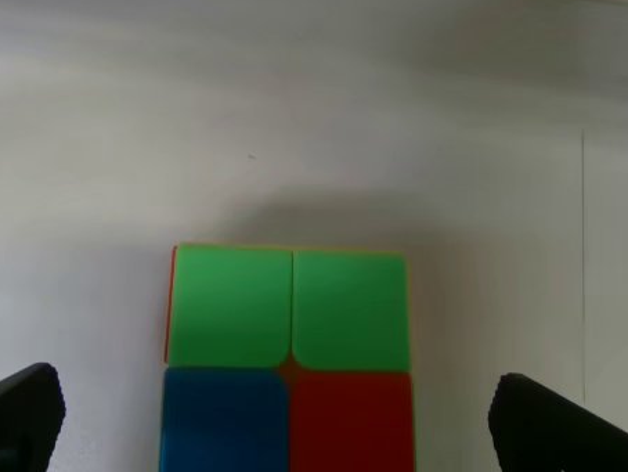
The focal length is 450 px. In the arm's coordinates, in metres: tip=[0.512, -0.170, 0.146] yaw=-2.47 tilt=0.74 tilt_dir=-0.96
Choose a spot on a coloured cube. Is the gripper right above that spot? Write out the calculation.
Coloured cube: at (282, 317)
Going straight down, the gripper lands at: (278, 377)
Offset right in the image ~ 0.000 m
Offset up in the image ~ 0.013 m
Image right, in the arm's axes = (cos(yaw), sin(yaw)) = (cos(-2.47), sin(-2.47)) = (-0.783, -0.622)
Image up, in the arm's axes = (-sin(yaw), cos(yaw)) = (0.622, -0.783)
Move = offset right * image right + offset up * image up = 0.000 * (-0.783, -0.622) + 0.013 * (0.622, -0.783) = (0.008, -0.010) m
New position = tip + move = (0.512, -0.170) + (0.008, -0.010) = (0.520, -0.180) m
Length of the move = sqrt(0.008**2 + (-0.010)**2) = 0.013 m
Lined up (within 0.02 m)? 0.013 < 0.02, so yes
